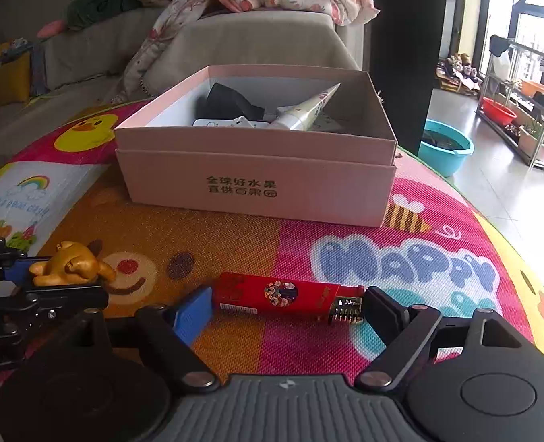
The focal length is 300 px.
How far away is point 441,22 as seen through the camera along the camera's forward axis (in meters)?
0.69

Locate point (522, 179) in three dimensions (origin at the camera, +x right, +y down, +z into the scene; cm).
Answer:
(142.8, -23.8, 126.4)

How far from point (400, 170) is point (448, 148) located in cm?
124.5

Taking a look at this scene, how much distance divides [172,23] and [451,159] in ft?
3.90

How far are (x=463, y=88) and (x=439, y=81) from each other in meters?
0.29

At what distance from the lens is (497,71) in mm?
1687

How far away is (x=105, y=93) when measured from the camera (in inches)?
29.71

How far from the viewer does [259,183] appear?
0.641 feet

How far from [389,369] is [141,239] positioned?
7.36 inches

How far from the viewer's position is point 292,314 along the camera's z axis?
13.8 cm

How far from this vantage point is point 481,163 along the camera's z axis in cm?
136.9

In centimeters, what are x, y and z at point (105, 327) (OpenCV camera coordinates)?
(-5.3, 3.3, 8.0)

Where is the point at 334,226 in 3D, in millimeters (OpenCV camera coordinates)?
(44, 4, 206)

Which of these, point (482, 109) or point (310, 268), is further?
point (482, 109)

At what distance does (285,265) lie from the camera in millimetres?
181

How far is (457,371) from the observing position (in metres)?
0.05

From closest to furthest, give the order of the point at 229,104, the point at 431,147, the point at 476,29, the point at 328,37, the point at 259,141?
the point at 259,141 → the point at 229,104 → the point at 328,37 → the point at 431,147 → the point at 476,29

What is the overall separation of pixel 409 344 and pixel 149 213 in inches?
8.11

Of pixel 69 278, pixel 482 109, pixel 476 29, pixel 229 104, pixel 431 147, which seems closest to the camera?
pixel 69 278

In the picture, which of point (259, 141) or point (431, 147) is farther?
point (431, 147)

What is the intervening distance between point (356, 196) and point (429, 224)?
0.07m

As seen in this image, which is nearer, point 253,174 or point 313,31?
point 253,174

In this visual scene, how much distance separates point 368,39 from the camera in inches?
29.46
